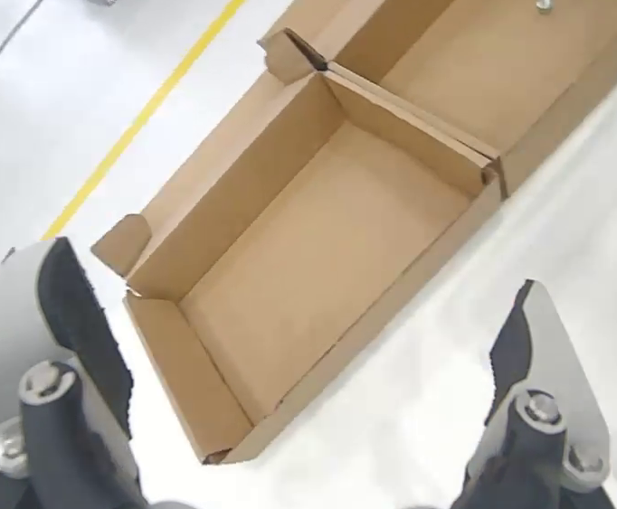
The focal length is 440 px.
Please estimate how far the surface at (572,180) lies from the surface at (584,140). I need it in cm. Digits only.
3.8

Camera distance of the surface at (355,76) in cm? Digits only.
40.9

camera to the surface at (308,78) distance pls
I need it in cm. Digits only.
44.6

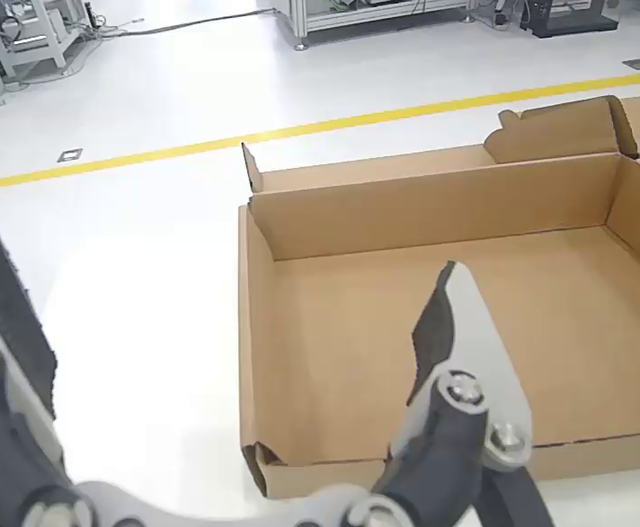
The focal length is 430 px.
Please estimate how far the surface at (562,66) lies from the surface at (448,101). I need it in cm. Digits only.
72.3

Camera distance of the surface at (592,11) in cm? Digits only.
281.1

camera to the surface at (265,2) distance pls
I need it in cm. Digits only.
379.8

